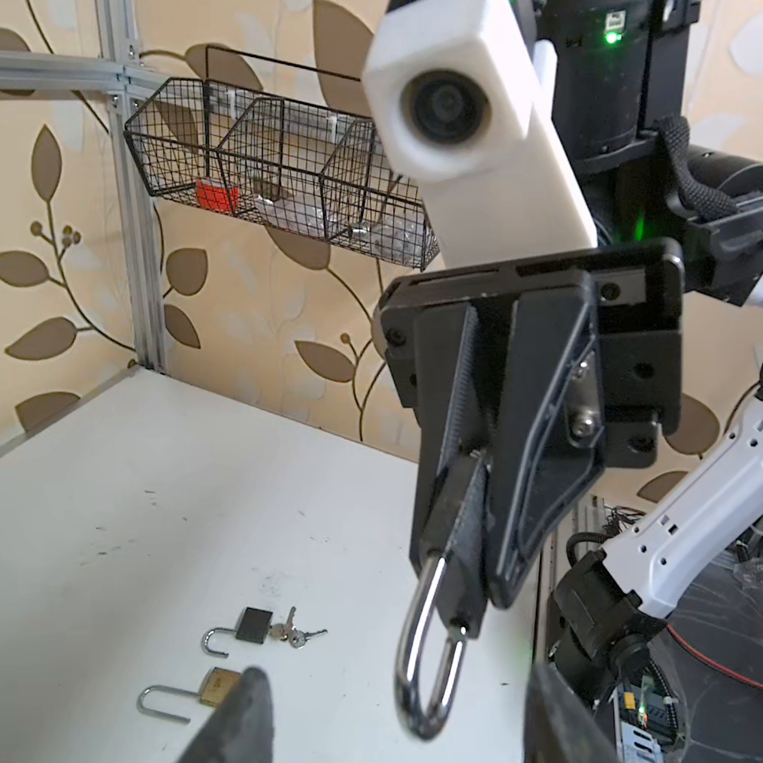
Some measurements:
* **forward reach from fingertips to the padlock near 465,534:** 3 cm.
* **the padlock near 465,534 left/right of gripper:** Right.
